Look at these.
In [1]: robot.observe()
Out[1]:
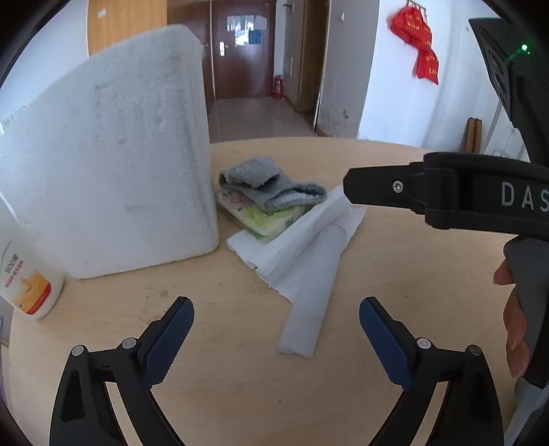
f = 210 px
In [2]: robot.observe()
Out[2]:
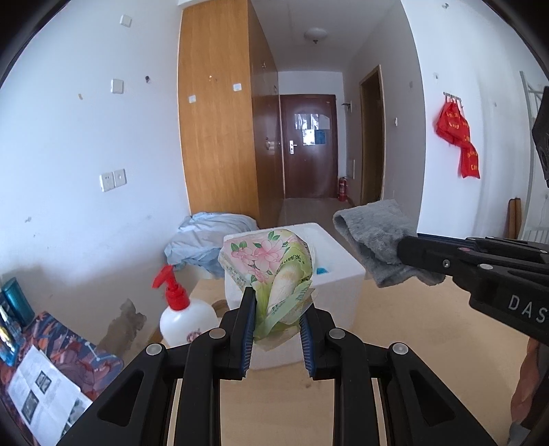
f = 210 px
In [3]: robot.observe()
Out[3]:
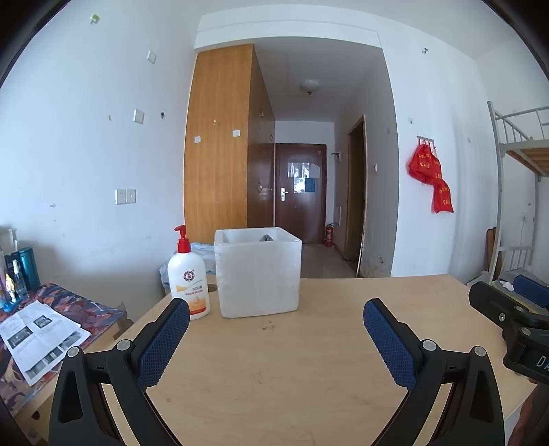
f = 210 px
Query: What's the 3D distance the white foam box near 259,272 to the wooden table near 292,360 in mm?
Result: 176
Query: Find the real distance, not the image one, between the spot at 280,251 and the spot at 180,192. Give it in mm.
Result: 1549
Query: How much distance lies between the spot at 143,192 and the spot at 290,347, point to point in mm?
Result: 1304
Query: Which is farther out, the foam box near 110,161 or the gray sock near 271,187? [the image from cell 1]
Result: gray sock
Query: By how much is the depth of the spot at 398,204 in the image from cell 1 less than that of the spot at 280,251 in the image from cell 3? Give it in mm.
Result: 321
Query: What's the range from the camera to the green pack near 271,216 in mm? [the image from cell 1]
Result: 168
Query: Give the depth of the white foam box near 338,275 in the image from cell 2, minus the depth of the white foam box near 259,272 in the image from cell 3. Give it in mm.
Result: -163
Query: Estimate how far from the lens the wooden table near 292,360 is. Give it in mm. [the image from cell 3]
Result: 294
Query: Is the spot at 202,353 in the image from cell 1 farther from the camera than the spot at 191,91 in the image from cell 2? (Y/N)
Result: N
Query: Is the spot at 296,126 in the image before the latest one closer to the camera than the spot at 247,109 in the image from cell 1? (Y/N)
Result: N
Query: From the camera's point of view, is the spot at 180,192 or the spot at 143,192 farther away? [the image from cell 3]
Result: spot at 180,192
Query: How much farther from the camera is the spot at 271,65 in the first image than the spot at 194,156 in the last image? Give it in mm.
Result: 993
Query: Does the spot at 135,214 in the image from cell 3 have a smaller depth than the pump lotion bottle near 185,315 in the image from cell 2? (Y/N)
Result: N
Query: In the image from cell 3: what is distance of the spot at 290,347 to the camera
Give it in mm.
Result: 326
